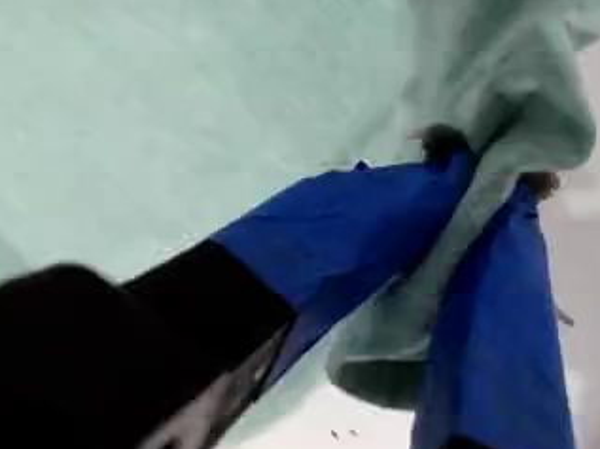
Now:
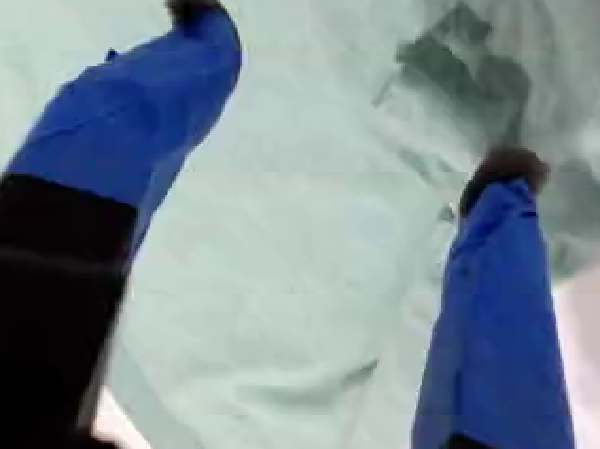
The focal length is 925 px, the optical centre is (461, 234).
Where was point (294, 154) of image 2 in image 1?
out of view
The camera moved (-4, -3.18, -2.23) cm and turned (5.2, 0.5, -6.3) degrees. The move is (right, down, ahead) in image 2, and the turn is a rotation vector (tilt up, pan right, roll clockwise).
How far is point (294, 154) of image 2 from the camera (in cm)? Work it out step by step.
Same point in image 1: out of view, so can't triangulate
Estimated depth ≈ 27.9 cm
